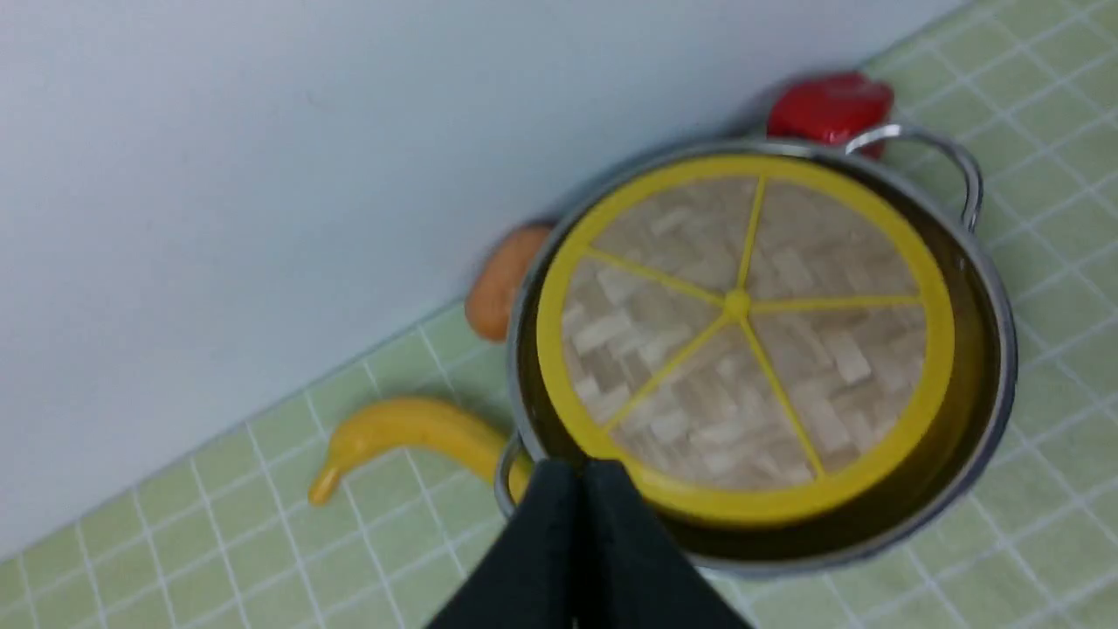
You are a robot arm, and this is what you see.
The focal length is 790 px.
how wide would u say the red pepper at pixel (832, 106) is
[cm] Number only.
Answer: 7.3
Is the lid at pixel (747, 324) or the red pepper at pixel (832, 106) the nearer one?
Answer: lid
